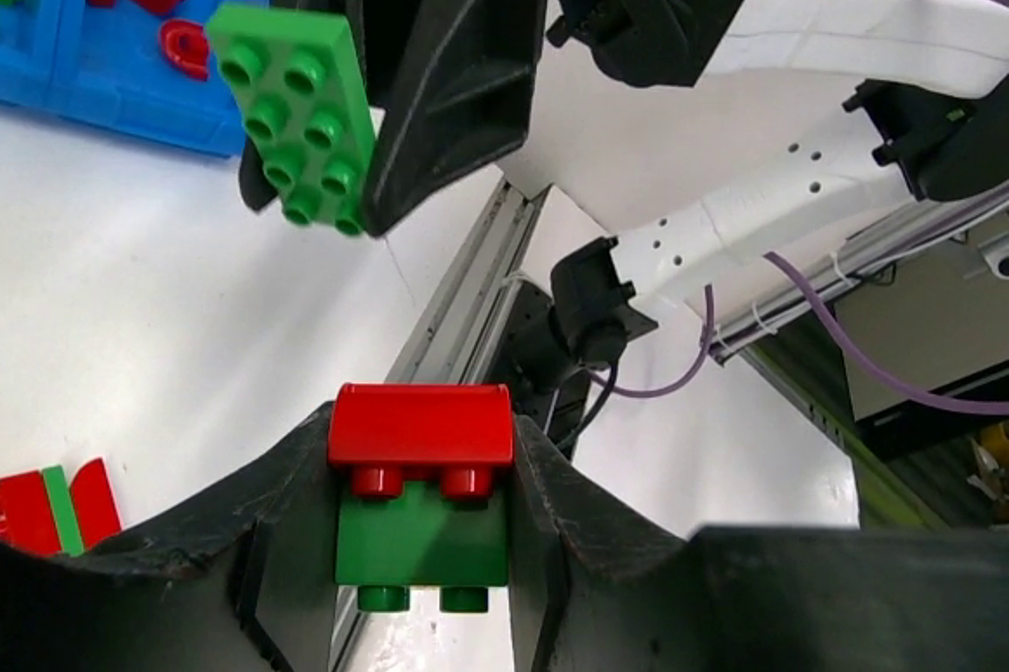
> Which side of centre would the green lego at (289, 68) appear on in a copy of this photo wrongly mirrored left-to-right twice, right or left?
left
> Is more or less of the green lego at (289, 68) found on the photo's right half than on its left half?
less
